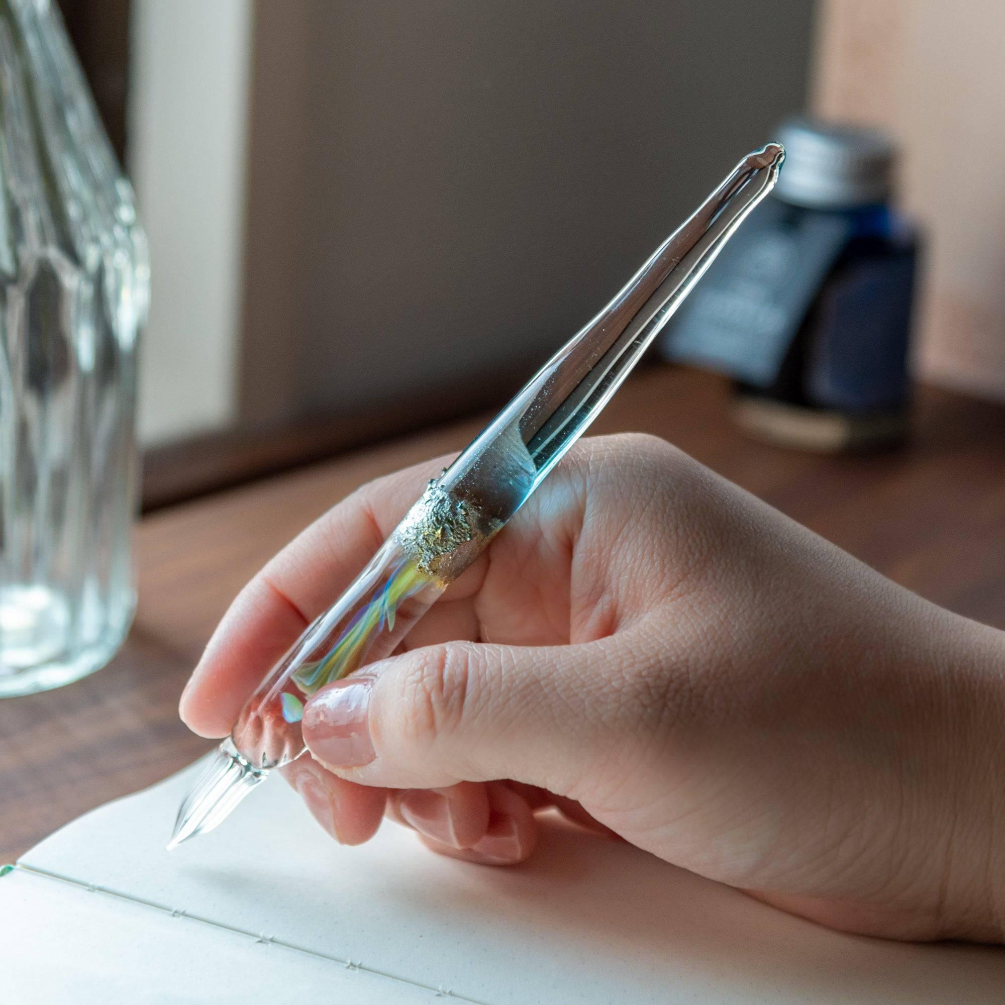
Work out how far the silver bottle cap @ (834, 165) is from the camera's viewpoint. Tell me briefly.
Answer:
Depth: 53.3 cm.
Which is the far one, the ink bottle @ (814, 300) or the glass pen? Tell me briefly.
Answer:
The ink bottle is the more distant one.
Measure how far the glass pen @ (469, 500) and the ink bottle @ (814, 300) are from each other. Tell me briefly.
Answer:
I get 22.9 cm.
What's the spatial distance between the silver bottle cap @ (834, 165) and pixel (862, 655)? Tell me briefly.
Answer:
~23.9 cm
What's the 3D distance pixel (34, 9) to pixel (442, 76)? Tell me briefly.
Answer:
The distance is about 16.6 cm.
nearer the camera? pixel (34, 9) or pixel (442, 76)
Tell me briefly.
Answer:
Pixel (34, 9) is nearer the lens.
